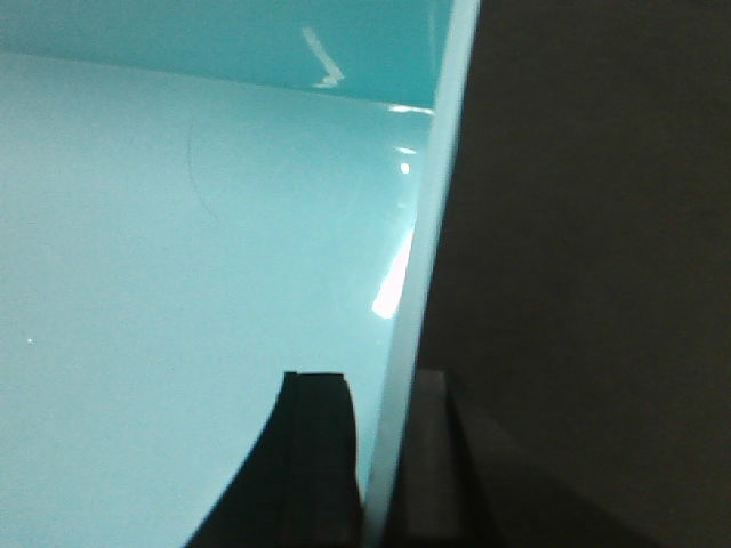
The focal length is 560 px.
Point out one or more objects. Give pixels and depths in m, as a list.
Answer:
- blue bin [171,250]: 0.206 m

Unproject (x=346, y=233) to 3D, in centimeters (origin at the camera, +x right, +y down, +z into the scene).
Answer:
(-0.7, -0.8, 20.6)

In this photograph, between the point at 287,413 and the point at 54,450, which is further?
the point at 54,450

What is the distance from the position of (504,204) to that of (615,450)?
0.646ft

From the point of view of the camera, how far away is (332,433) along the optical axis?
0.292ft

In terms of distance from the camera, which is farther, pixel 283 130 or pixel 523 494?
pixel 283 130

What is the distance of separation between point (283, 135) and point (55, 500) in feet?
0.494

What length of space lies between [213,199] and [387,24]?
0.087 meters

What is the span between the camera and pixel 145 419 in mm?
198

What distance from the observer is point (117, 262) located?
208 millimetres

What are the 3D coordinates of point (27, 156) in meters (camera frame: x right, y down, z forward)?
(-0.130, -0.038, 0.220)

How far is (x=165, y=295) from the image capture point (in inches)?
8.02

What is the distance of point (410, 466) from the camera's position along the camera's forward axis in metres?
0.087

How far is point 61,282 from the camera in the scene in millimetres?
209

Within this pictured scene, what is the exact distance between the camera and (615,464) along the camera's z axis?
394mm

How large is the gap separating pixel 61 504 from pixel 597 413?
1.129ft

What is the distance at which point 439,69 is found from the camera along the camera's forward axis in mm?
187

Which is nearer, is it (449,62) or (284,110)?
(449,62)
